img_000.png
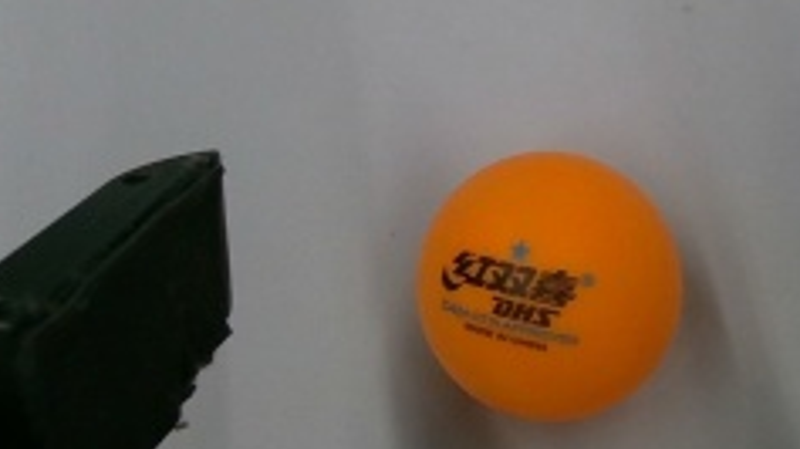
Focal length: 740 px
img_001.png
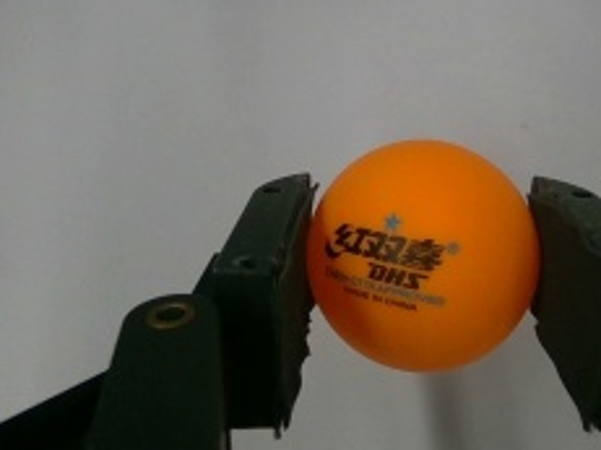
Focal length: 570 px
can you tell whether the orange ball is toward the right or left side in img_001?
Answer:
Right
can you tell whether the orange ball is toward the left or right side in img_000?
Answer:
Right
